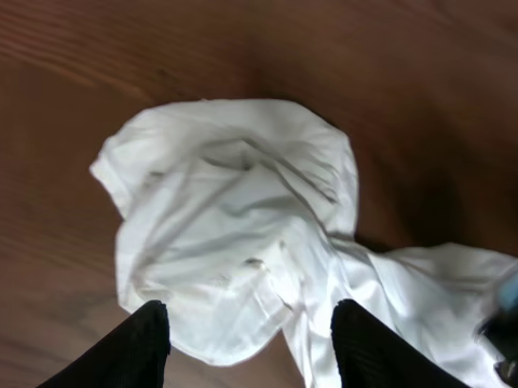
Is the white cloth at x=231, y=263 to the gripper's left or to its right? Tell me briefly. Should be left.
Forward gap along the approach axis between gripper tips and the white cloth at x=231, y=263 (metres)? Roughly is fine. Tell me briefly. Close to 0.13 m.
